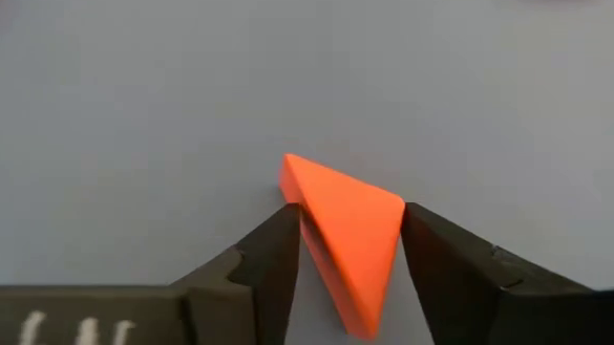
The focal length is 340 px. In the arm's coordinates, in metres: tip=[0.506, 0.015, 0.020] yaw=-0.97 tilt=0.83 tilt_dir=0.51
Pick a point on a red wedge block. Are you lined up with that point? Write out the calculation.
Red wedge block: at (346, 235)
Going straight down, the gripper lands at: (349, 215)
Error right in the picture ≈ -0.003 m
Error up in the picture ≈ -0.010 m
Picture right, in the arm's axes = (cos(yaw), sin(yaw)) = (cos(-0.97), sin(-0.97)) = (0.565, -0.825)
Picture up, in the arm's axes = (-sin(yaw), cos(yaw)) = (0.825, 0.565)
Move = error right × picture right + error up × picture up = -0.003 × (0.565, -0.825) + (-0.010) × (0.825, 0.565) = (-0.010, -0.003) m
New position = tip + move = (0.506, 0.015) + (-0.010, -0.003) = (0.496, 0.012) m
Distance to move = √((-0.010)² + (-0.003)²) = 0.010 m
Lined up (within 0.02 m)? 0.010 < 0.02, so yes
